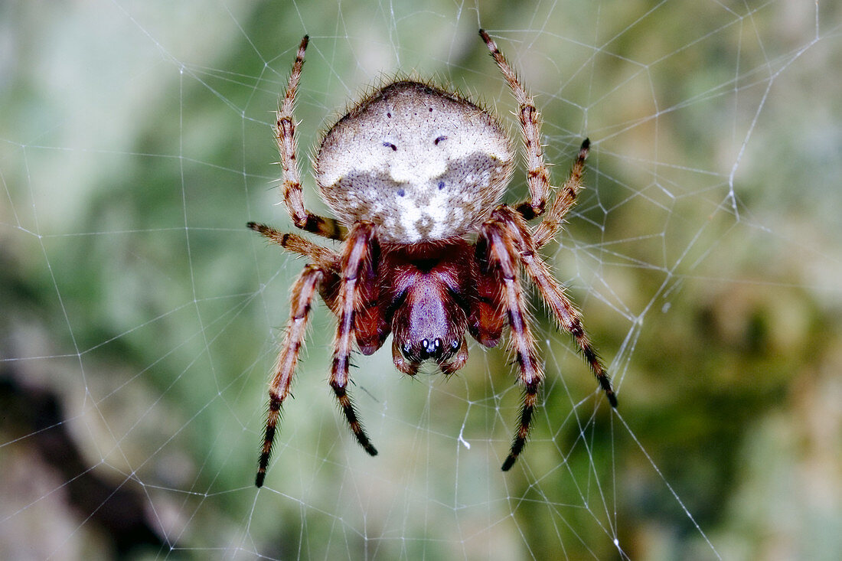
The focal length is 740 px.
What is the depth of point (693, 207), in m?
0.048
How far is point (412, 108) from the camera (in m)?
0.034
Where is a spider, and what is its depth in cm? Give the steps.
Position in the image: (422, 239)
Edges: (376, 454), (422, 83)
Size in pixels = √((422 - 376)² + (454 - 83)²) = 374 px
Actual size ≈ 1.8 cm
Distance = focal length · actual size / size in pixels = 740 · 1.8 / 374 = 3.6 cm
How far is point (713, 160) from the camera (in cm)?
4.8
